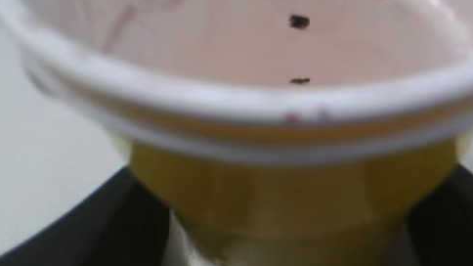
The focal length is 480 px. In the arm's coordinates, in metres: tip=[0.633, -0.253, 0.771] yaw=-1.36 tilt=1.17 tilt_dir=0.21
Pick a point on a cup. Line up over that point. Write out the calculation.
Cup: pixel (292, 38)
Going straight down, the gripper lands at: (291, 199)
Gap right in the picture ≈ 0.000 m
Gap up in the picture ≈ 0.016 m
Picture right, in the arm's axes = (cos(yaw), sin(yaw)) = (cos(-1.36), sin(-1.36)) = (0.209, -0.978)
Picture up, in the arm's axes = (-sin(yaw), cos(yaw)) = (0.978, 0.209)
Move = gap right × picture right + gap up × picture up = 0.000 × (0.209, -0.978) + 0.016 × (0.978, 0.209) = (0.016, 0.003) m
New position = tip + move = (0.633, -0.253) + (0.016, 0.003) = (0.649, -0.250) m
Length of the move = √(0.016² + 0.003²) = 0.016 m
Lined up before moving (within 0.02 m)? 0.016 < 0.02, so yes
